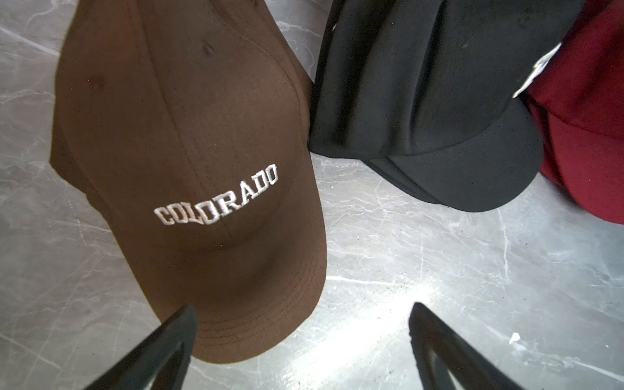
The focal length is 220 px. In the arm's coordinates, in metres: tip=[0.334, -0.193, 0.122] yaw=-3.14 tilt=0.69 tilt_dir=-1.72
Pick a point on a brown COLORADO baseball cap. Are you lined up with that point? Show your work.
Brown COLORADO baseball cap: pixel (185, 84)
Going straight down, the gripper lands at: (293, 282)
Offset right in the picture ≈ -0.054 m
Offset up in the picture ≈ 0.092 m
Picture right, in the arm's axes = (cos(yaw), sin(yaw)) = (cos(-3.14), sin(-3.14)) = (-1.000, -0.002)
Picture up, in the arm's axes = (-sin(yaw), cos(yaw)) = (0.002, -1.000)
Move = offset right × picture right + offset up × picture up = -0.054 × (-1.000, -0.002) + 0.092 × (0.002, -1.000) = (0.054, -0.092) m
Target = tip + move = (0.334, -0.193) + (0.054, -0.092) = (0.388, -0.285) m
Length of the move = √(0.054² + (-0.092)²) = 0.107 m
Lined up (within 0.02 m)? 0.107 ≥ 0.02, so no
